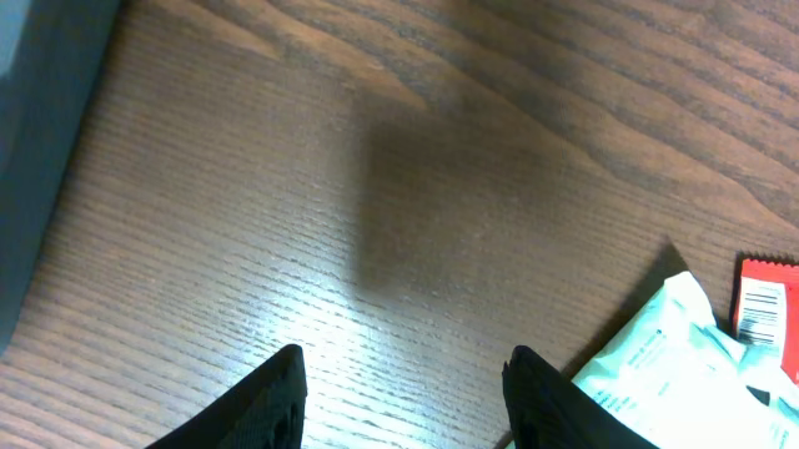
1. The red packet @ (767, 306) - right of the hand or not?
Yep.
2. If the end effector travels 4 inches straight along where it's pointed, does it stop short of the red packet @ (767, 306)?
Nope.
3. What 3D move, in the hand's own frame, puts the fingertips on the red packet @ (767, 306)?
5.6 inches right; 1.0 inches down; 2.2 inches forward.
